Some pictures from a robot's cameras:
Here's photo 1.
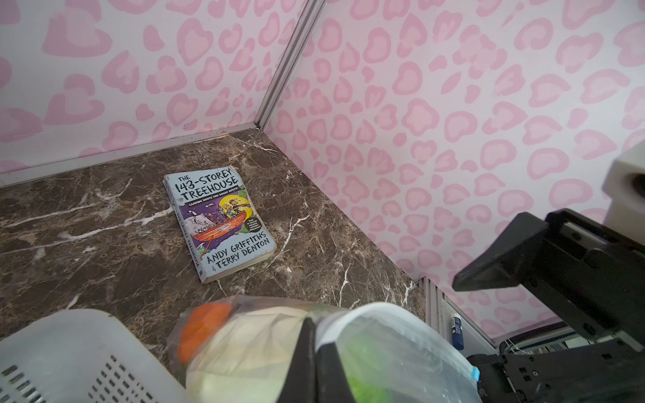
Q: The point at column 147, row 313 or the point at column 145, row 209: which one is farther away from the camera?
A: the point at column 145, row 209
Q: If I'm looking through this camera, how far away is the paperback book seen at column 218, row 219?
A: ~0.399m
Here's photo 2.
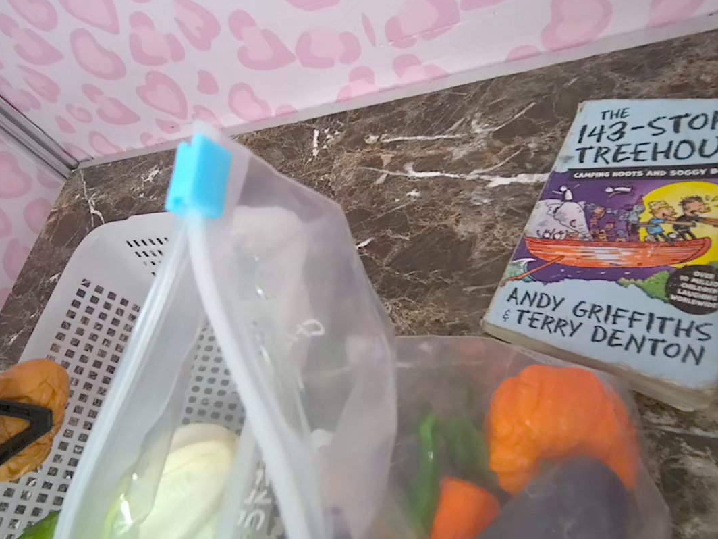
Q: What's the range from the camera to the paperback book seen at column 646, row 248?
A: ~0.313m
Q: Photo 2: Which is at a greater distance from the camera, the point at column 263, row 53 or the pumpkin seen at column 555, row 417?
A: the point at column 263, row 53
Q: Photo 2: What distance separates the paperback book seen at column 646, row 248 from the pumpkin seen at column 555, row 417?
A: ~0.138m
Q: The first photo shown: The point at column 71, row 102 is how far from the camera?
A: ~0.319m
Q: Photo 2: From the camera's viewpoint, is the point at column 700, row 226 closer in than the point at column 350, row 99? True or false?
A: true
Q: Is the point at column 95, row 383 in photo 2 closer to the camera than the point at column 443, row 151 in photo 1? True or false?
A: true
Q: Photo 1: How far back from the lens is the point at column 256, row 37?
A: ~0.513m
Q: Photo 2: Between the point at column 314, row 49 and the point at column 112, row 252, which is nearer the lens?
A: the point at column 112, row 252
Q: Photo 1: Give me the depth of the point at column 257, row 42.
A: ~0.526m
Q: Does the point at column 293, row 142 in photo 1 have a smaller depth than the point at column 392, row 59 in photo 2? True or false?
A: false
